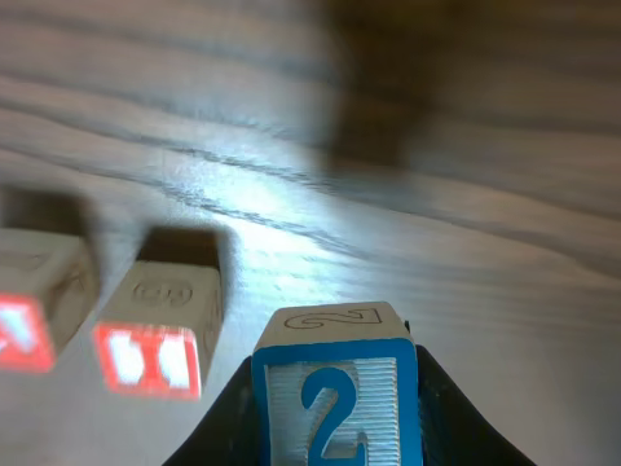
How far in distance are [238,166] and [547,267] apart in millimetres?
106

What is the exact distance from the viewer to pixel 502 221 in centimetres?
12.9

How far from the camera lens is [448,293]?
0.480ft

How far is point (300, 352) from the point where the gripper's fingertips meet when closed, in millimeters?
22

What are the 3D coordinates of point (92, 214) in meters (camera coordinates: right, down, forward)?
(-0.070, -0.006, 0.136)

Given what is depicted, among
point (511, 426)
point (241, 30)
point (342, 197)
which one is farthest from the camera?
point (511, 426)

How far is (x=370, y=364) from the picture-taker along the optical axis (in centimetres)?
7.7

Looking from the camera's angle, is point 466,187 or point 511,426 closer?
point 466,187

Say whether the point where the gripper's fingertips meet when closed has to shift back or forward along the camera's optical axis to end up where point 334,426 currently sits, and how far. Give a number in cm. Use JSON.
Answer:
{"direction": "back", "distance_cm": 1.8}

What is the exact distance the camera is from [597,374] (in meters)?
0.17

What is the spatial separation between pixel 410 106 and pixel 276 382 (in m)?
0.08

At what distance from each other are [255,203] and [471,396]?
0.13 metres

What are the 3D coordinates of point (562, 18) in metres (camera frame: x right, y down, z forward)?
(0.060, -0.051, 0.098)

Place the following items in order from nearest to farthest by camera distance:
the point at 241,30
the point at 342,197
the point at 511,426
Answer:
the point at 241,30 → the point at 342,197 → the point at 511,426

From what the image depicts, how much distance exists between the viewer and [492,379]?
0.17m

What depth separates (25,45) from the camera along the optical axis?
0.357ft

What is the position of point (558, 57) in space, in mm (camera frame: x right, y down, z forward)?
(62, -44, 102)

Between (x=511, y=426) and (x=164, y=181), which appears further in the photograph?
(x=511, y=426)

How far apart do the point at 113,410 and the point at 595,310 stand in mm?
207

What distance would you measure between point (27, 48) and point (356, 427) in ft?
0.40

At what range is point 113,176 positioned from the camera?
12.8cm

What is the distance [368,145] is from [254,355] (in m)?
0.07

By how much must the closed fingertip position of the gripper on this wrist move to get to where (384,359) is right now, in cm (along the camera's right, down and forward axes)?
(1.1, -1.1, -1.9)

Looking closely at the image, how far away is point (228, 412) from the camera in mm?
68

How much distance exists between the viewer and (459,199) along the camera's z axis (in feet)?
0.41

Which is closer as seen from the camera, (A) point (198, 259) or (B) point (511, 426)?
(A) point (198, 259)

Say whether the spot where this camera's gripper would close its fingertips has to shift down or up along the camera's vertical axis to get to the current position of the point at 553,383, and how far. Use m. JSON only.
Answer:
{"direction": "down", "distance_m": 0.028}
